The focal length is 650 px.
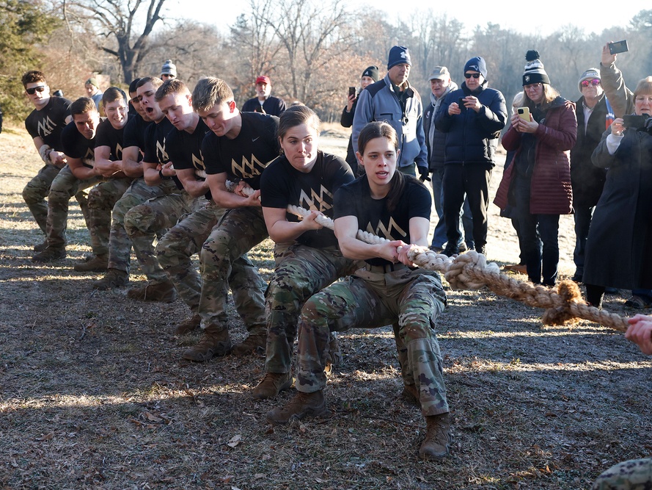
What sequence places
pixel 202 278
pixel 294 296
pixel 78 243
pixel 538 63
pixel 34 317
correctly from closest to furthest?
pixel 294 296, pixel 202 278, pixel 34 317, pixel 538 63, pixel 78 243

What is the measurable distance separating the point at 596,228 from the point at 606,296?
3.95 feet

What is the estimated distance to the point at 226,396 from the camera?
4058 mm

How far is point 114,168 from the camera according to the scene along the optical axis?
22.7ft

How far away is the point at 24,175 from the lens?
15894 millimetres

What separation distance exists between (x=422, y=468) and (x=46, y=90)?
724 centimetres

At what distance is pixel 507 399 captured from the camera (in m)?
3.95

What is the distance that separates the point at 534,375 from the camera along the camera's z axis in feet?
14.4

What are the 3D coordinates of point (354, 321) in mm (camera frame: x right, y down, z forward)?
(159, 424, 3638)

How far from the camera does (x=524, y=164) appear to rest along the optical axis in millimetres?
6575

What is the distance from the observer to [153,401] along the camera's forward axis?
396 centimetres

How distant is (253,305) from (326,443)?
1.67 m

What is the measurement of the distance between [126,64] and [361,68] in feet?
48.1

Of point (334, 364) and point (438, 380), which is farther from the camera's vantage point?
point (334, 364)

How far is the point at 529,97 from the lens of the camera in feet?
21.7

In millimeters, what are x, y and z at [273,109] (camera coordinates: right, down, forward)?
(-714, -1862, 8998)

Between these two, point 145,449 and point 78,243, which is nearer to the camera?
point 145,449

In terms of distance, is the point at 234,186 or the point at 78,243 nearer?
the point at 234,186

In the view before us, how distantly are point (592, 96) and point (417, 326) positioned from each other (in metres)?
4.89

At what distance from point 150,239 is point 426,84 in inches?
2191

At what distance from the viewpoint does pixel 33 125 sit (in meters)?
8.48

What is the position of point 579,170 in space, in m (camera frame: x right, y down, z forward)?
(2.75, -0.81, 7.04)

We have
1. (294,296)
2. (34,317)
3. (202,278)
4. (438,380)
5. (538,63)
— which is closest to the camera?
(438,380)
